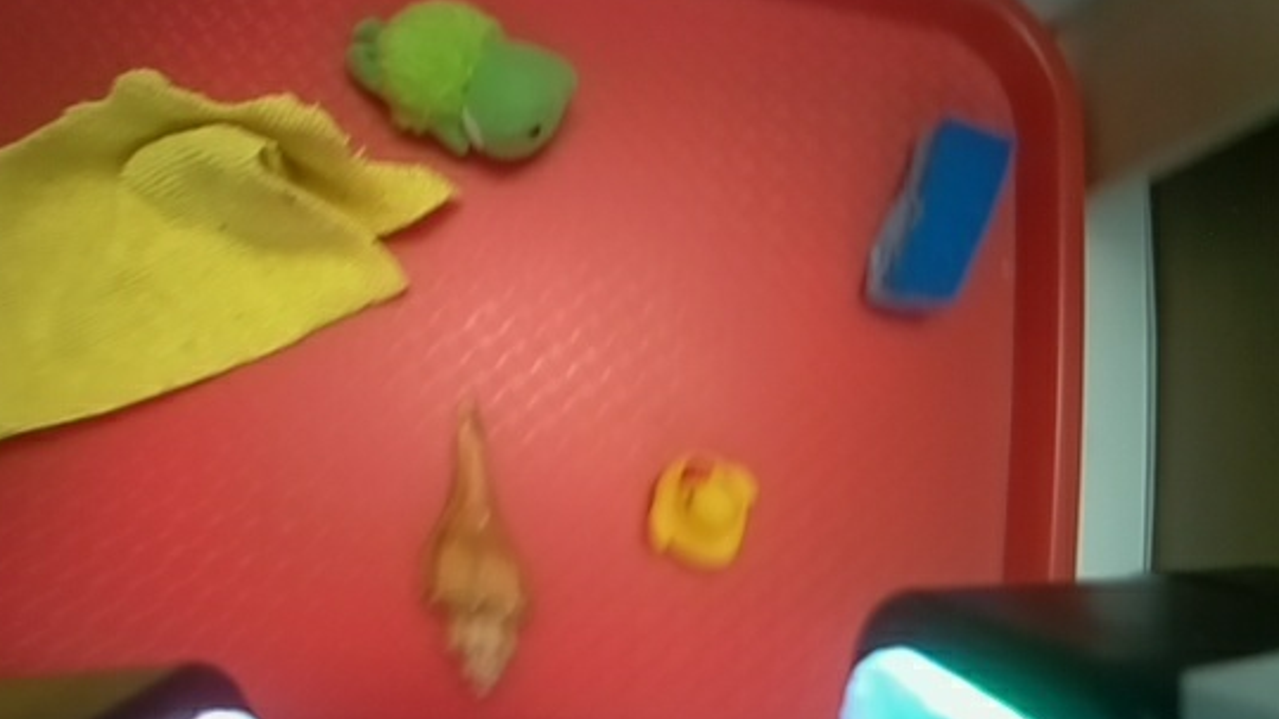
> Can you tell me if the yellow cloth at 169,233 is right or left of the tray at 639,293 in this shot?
left
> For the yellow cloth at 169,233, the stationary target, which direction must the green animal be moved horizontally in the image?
left
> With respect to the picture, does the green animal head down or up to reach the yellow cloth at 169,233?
down
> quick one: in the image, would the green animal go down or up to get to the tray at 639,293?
down
